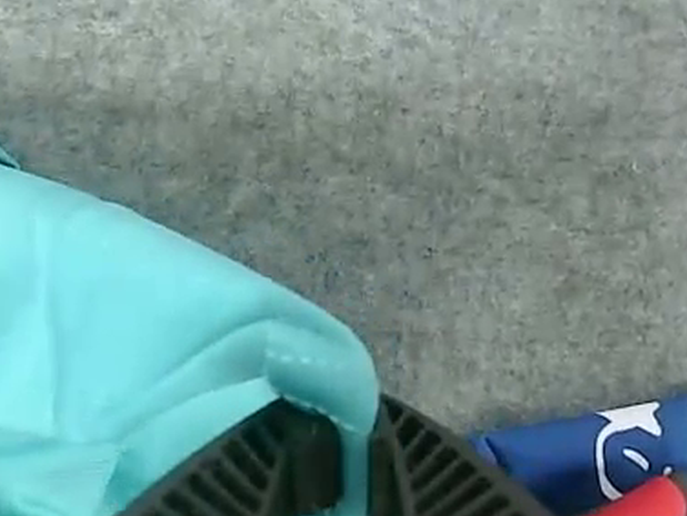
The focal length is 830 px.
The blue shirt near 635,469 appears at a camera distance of 25.6cm.
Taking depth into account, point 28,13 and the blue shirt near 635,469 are 24.3cm apart.
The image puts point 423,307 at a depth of 27.3cm.
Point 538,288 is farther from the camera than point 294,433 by 15.6cm.
